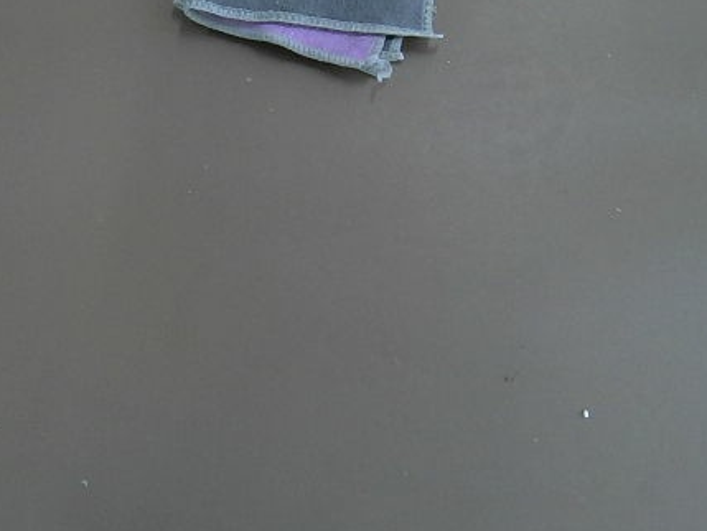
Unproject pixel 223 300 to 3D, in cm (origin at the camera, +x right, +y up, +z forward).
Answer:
(-6.4, -1.7, 36.9)

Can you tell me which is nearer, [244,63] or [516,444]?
[516,444]

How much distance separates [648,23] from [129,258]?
0.298 meters

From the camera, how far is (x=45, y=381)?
0.356 metres

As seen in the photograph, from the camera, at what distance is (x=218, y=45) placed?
404 millimetres

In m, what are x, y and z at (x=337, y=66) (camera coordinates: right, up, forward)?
(-0.009, 0.105, 0.403)

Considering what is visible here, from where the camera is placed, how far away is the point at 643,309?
1.235 feet

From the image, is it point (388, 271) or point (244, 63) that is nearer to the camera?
point (388, 271)

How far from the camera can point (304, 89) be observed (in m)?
0.399

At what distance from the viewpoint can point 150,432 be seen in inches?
13.86

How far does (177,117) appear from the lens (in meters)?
0.392

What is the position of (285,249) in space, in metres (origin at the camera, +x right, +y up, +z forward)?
(-0.034, 0.008, 0.377)

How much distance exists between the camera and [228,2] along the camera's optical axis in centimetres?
40.1

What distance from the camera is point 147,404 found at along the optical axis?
35.5 centimetres

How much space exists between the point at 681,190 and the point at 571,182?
0.055m

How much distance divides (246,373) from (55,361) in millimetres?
93

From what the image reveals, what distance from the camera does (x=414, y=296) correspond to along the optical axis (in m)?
0.374

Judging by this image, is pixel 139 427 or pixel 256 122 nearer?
pixel 139 427

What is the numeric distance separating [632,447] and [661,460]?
14 mm

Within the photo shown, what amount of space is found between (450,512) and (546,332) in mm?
97

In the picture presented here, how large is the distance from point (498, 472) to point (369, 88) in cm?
20.2
